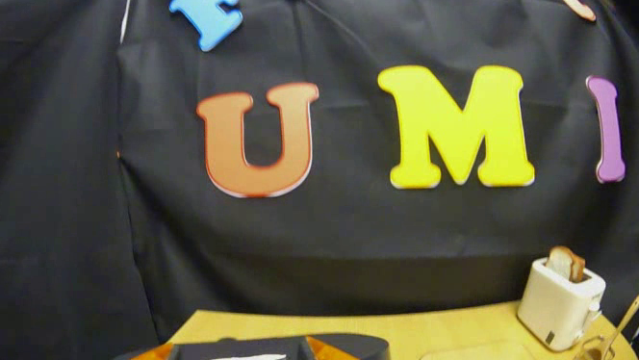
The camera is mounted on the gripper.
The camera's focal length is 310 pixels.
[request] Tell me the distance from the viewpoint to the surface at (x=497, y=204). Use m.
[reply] ~0.595m
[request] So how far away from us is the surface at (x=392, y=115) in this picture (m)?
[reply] ~0.643m
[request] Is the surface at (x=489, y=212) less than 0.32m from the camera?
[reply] no
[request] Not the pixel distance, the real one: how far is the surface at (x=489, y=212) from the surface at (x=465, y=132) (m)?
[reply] ~0.197m
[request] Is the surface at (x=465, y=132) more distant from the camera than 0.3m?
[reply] yes
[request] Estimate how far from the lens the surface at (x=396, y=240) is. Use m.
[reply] ~0.650m
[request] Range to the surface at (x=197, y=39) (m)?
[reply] ~0.751m
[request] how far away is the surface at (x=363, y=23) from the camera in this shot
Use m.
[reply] ~0.636m
